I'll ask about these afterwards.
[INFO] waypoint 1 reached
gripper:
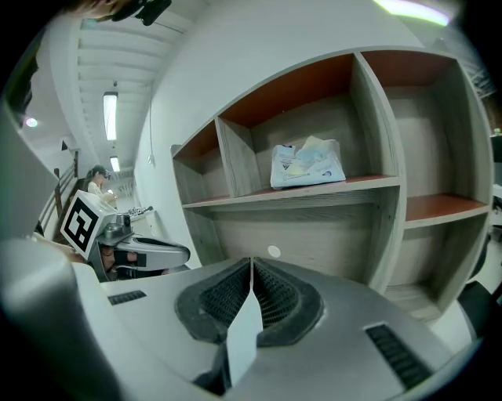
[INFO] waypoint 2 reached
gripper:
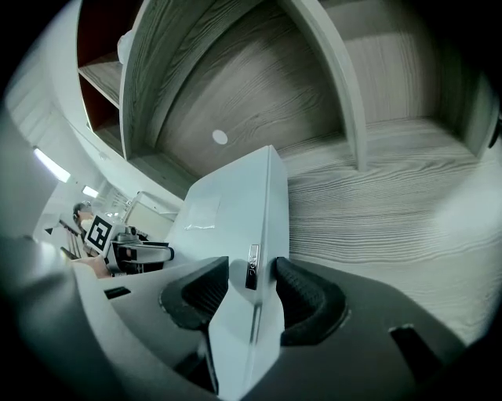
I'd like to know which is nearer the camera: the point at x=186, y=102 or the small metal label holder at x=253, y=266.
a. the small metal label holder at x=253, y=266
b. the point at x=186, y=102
a
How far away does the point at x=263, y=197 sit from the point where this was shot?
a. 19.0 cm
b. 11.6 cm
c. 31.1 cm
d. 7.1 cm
b
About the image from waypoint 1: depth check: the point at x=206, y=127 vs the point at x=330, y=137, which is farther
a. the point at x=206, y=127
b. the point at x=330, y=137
a
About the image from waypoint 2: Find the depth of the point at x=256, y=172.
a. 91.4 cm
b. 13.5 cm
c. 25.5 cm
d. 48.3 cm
b
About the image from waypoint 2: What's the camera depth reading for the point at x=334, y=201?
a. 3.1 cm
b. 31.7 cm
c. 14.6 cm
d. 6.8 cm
c
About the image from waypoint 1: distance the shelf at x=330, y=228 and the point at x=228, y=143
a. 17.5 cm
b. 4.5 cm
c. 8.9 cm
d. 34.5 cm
d
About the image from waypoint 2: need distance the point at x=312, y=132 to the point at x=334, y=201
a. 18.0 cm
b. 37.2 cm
a
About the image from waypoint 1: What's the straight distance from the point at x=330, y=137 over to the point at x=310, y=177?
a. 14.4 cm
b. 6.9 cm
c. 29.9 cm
a
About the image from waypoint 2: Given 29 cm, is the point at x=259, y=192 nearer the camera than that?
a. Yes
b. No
a
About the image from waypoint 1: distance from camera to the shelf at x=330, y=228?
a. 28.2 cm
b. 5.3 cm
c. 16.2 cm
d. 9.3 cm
a
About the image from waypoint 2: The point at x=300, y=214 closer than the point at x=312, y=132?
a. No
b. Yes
b
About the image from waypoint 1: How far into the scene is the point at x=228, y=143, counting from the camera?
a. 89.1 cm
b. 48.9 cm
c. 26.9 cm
c
